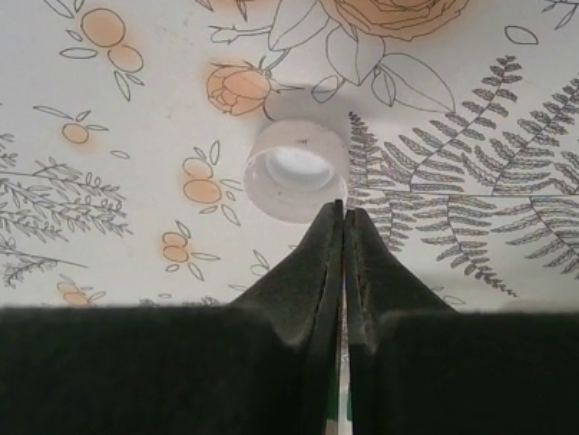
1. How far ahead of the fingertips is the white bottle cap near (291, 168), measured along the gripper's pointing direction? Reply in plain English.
The fingertips would draw level with the white bottle cap near (291, 168) after a forward move of 2.3 centimetres.
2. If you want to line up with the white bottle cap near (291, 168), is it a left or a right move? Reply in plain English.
In the photo, the white bottle cap near (291, 168) is found to the left of the gripper.
